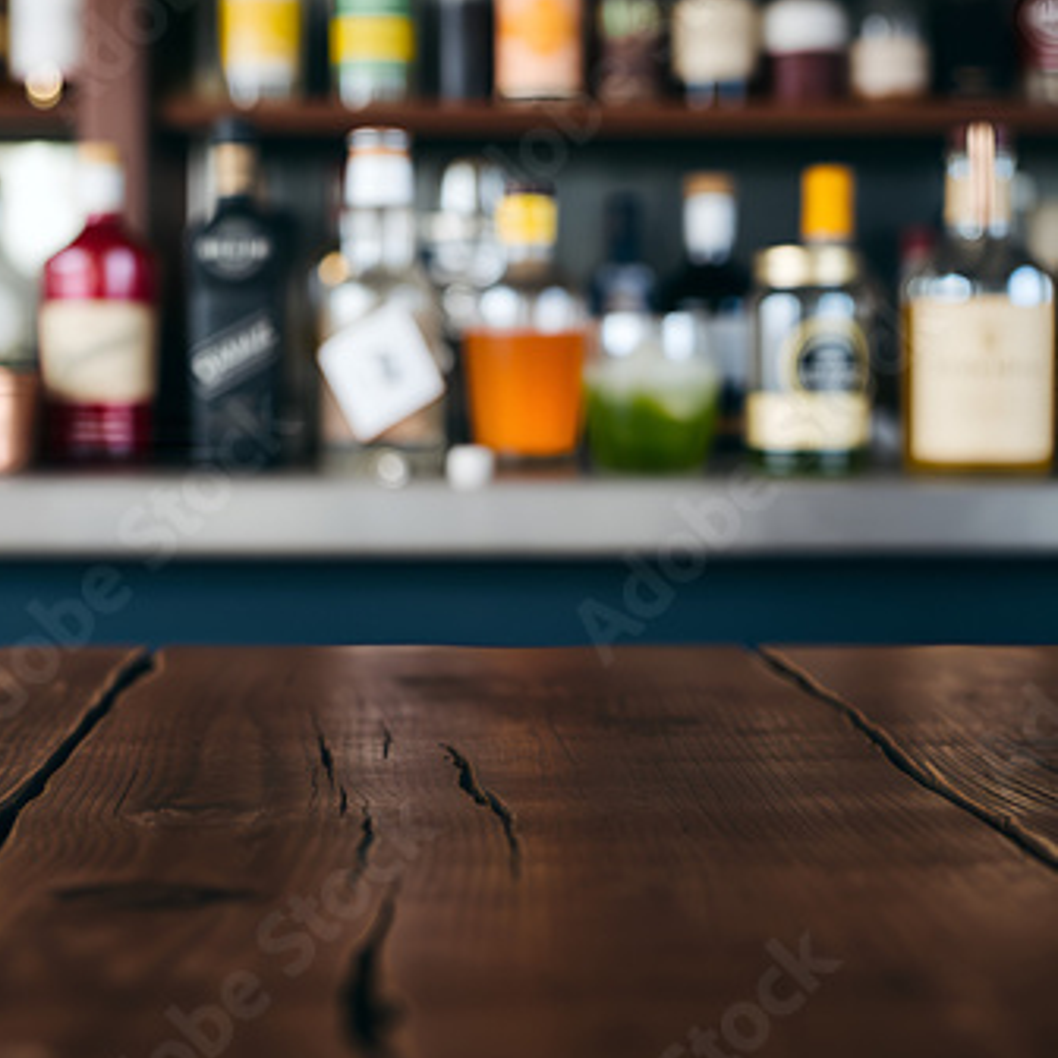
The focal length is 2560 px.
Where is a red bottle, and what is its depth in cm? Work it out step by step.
Pixel: (99, 325)
Opposite edges: (99, 458), (102, 146)
Apparent span = sqrt((102 - 99)^2 + (458 - 146)^2) = 312 px
Physical span: about 27.6 cm
Distance = focal length * physical span / apparent span = 2560 * 27.6 / 312 = 226.5 cm
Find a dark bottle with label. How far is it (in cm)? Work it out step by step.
Pixel: (237, 316)
Opposite edges: (234, 124), (237, 467)
Apparent span = sqrt((237 - 234)^2 + (467 - 124)^2) = 343 px
Physical span: about 30.3 cm
Distance = focal length * physical span / apparent span = 2560 * 30.3 / 343 = 226.1 cm
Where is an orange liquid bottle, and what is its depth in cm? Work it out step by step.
Pixel: (527, 344)
Opposite edges: (527, 190), (527, 458)
Apparent span = 458 - 190 = 268 px
Physical span: about 23.5 cm
Distance = focal length * physical span / apparent span = 2560 * 23.5 / 268 = 224.5 cm
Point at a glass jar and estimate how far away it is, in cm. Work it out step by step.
Pixel: (810, 360)
Opposite edges: (807, 470), (810, 247)
Apparent span = sqrt((810 - 807)^2 + (470 - 247)^2) = 223 px
Physical span: about 19.3 cm
Distance = focal length * physical span / apparent span = 2560 * 19.3 / 223 = 221.6 cm
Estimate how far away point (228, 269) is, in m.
2.255
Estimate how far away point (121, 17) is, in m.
2.391
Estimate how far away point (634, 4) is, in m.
2.443
